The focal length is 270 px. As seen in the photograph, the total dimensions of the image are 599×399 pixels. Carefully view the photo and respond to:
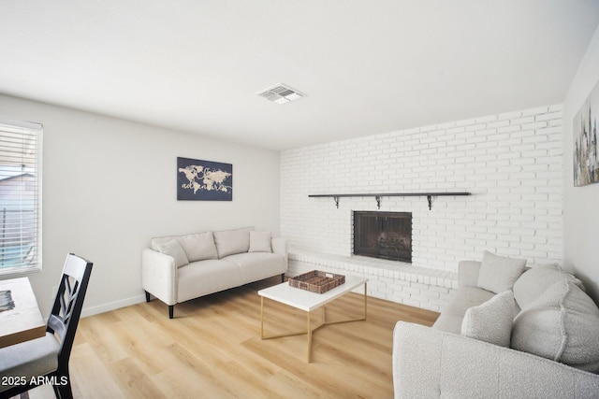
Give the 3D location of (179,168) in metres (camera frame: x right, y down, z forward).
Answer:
(-1.73, -0.44, 3.92)

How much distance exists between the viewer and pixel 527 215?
300 centimetres

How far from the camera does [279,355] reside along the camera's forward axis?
92.0 inches

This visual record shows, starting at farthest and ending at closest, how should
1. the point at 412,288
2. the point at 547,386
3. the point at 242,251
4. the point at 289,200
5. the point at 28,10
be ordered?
the point at 289,200
the point at 242,251
the point at 412,288
the point at 28,10
the point at 547,386

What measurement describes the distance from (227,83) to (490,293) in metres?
3.05

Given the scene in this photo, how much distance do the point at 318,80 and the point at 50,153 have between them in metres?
2.89

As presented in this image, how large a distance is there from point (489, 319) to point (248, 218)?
4050 millimetres

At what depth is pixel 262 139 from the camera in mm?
4441

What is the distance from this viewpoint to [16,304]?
4.76 ft

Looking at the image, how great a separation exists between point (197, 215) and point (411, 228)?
10.4ft

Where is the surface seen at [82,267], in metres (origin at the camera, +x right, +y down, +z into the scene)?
(-1.25, 0.39, 1.57)

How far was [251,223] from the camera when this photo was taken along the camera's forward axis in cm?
493

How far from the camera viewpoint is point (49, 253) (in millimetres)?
2848

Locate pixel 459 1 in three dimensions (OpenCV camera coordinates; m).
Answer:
(0.82, -1.02, 1.40)

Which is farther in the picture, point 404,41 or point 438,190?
point 438,190

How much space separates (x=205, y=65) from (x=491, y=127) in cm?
319

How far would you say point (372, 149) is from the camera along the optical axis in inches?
164

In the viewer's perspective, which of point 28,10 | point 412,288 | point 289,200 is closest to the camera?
point 28,10

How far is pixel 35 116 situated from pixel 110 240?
1.50 m

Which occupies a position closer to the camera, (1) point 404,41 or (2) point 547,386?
(2) point 547,386

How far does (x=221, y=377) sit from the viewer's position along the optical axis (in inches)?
80.4

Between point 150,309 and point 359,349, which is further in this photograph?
point 150,309

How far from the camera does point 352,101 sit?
279 centimetres
